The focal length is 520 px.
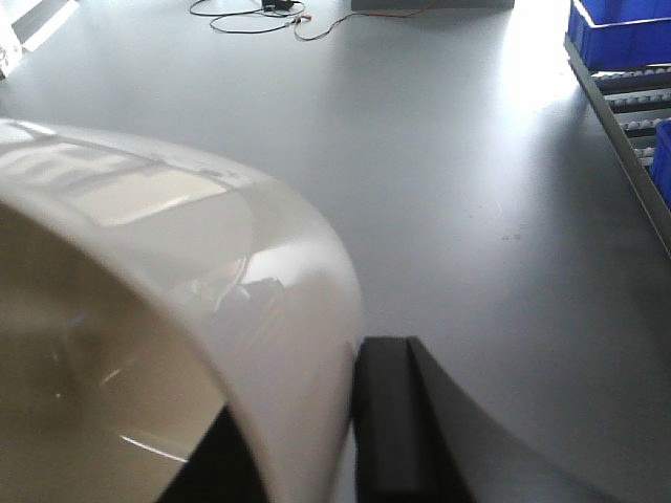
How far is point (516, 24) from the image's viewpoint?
257.4cm

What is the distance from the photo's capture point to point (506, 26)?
2.559 meters

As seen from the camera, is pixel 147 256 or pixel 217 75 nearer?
pixel 147 256

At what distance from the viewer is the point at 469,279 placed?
1417 millimetres

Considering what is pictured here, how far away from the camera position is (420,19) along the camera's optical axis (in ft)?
8.754

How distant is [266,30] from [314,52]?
366mm

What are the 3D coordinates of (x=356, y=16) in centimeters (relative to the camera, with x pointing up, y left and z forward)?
(113.9, -10.3, 273.8)

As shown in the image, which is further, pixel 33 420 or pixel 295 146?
pixel 295 146

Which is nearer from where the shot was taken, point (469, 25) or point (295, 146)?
point (295, 146)

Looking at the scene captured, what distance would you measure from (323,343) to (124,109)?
2302mm

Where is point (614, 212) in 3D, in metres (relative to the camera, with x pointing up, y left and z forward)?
(0.065, -0.835, 1.581)

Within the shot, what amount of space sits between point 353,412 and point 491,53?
2.468 m

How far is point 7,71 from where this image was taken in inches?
96.19

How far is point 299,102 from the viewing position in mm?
2139

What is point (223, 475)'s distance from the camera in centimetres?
7.7

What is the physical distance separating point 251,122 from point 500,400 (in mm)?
1388

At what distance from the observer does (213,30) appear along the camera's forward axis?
2689mm
